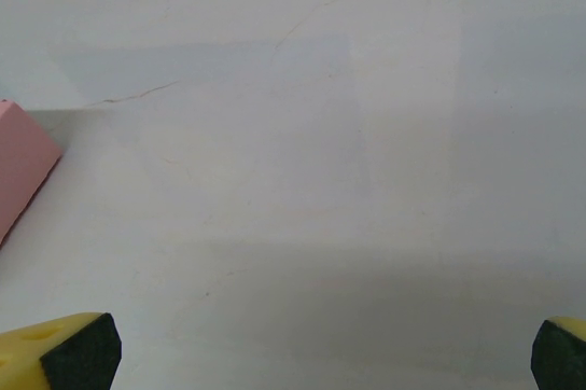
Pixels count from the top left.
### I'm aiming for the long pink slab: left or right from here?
left

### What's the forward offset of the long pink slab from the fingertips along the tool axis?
about 135 millimetres

